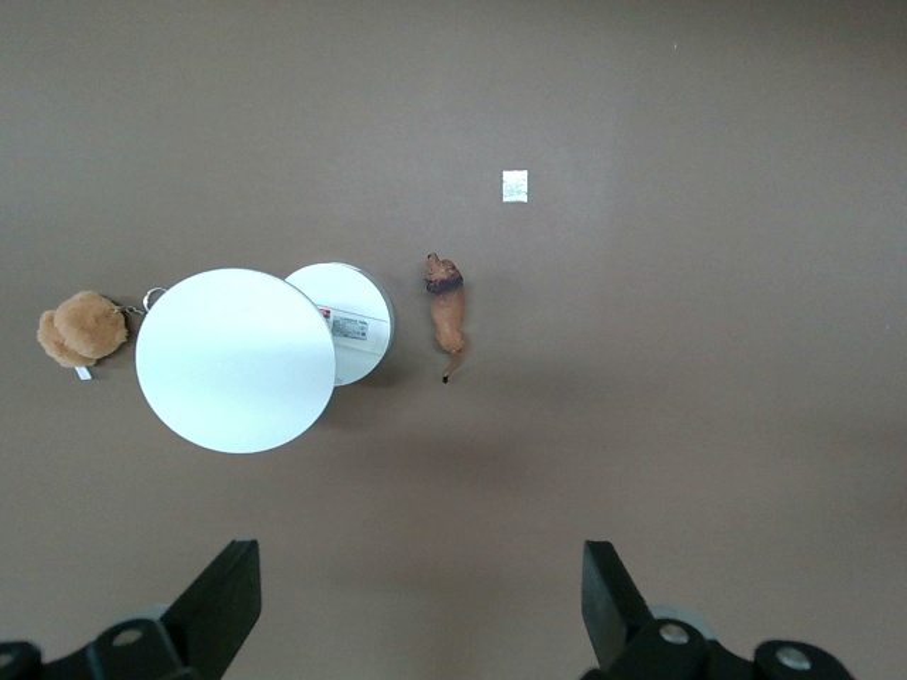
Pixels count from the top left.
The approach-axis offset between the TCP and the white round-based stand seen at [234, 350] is 6.8in.
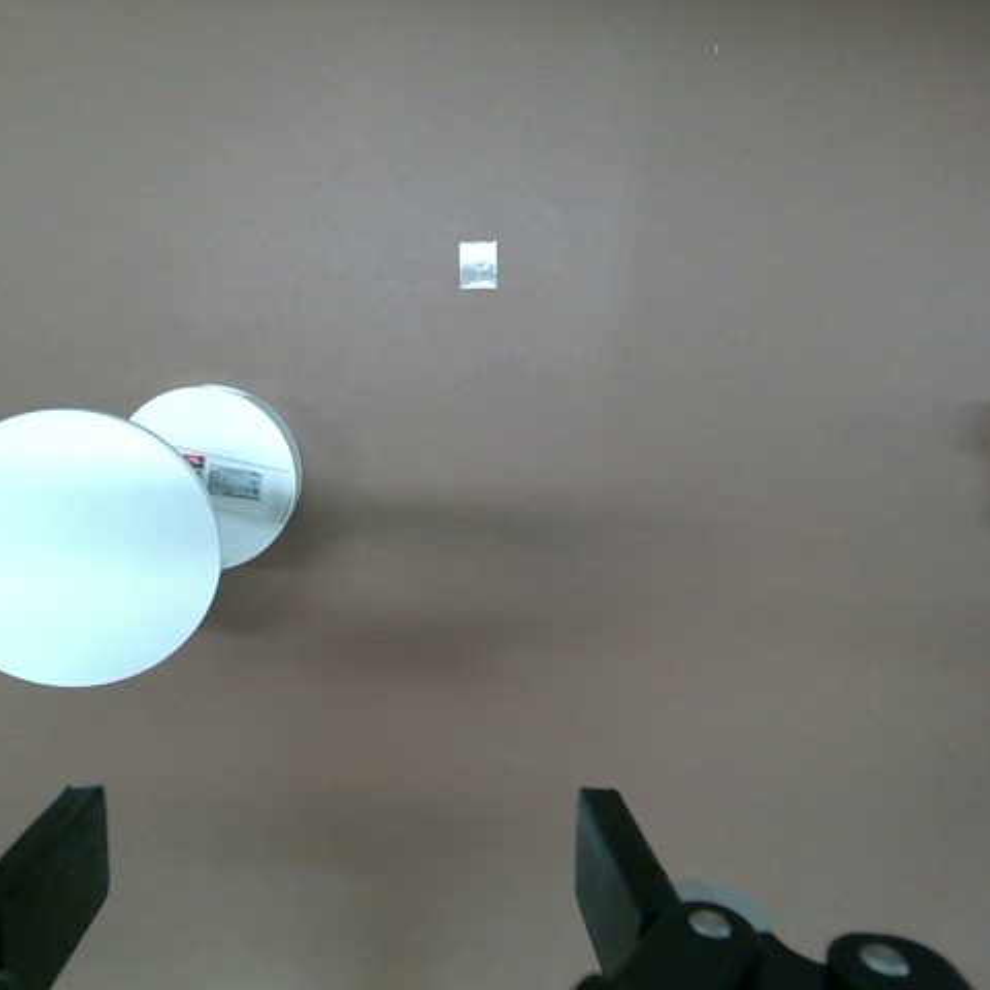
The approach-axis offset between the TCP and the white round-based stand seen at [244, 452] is 13.6in.
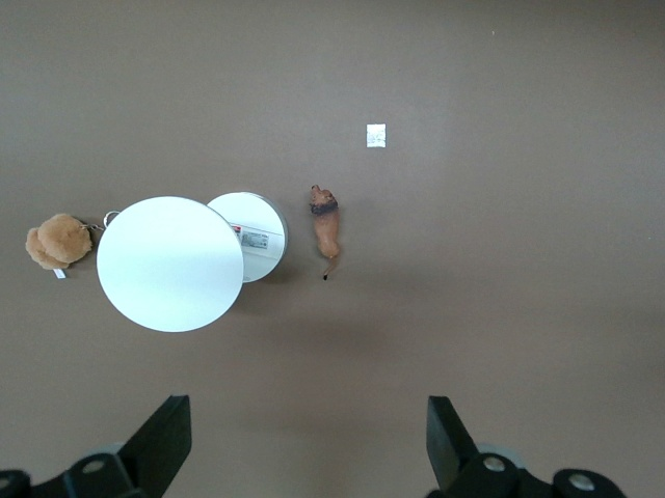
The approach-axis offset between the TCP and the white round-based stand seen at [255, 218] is 14.1in.
